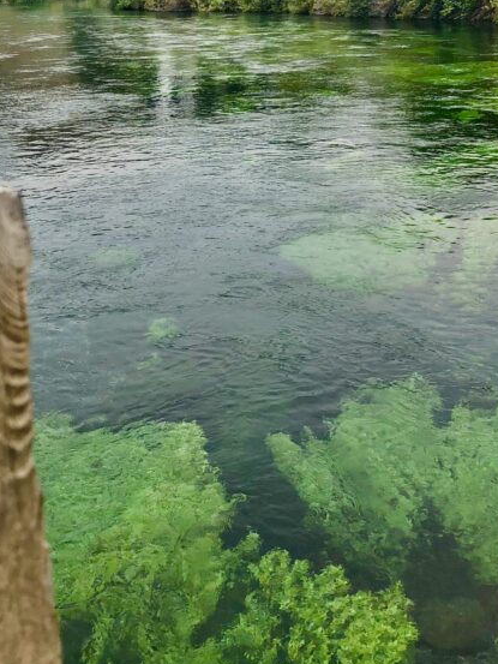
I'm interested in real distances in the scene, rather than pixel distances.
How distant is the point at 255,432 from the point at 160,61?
635 inches

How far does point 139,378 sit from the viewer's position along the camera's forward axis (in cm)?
557

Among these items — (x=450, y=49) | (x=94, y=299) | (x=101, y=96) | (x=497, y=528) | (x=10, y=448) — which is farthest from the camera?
(x=450, y=49)

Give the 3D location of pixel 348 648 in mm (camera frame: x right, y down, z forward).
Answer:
(396, 1267, 3558)

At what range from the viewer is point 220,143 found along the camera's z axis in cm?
1167

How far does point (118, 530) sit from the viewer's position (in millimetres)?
4218

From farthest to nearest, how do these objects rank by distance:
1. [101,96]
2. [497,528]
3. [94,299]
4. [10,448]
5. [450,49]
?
1. [450,49]
2. [101,96]
3. [94,299]
4. [497,528]
5. [10,448]

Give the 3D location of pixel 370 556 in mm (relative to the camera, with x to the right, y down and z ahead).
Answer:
(562, 1038, 4076)

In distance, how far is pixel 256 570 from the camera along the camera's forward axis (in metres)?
3.97

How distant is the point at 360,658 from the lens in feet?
11.5

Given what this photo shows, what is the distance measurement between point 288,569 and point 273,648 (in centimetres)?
48

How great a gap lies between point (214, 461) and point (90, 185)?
5.82m

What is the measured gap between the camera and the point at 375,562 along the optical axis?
13.2 feet

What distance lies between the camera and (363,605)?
12.3ft

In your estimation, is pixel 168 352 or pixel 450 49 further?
pixel 450 49

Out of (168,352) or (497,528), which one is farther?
(168,352)

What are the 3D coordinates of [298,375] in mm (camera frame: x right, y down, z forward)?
(321, 275, 5560)

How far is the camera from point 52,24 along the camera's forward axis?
31.2 meters

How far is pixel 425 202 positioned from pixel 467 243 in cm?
132

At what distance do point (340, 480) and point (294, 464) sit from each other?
28 cm

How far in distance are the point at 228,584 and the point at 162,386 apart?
1.83 m

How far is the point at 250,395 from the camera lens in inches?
211

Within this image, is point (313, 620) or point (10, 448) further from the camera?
point (313, 620)
